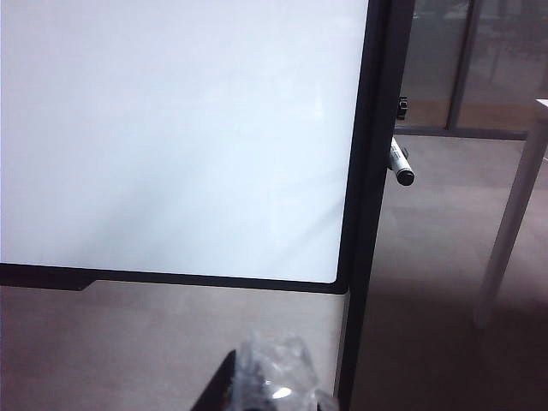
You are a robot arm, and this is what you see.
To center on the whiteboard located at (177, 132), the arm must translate left.
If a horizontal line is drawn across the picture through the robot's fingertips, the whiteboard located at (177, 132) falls above it.
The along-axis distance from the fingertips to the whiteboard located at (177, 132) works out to 31.9 cm.
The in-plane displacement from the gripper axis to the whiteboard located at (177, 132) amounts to 10.3 cm to the left and 6.6 cm down.
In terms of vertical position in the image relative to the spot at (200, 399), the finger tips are further up.
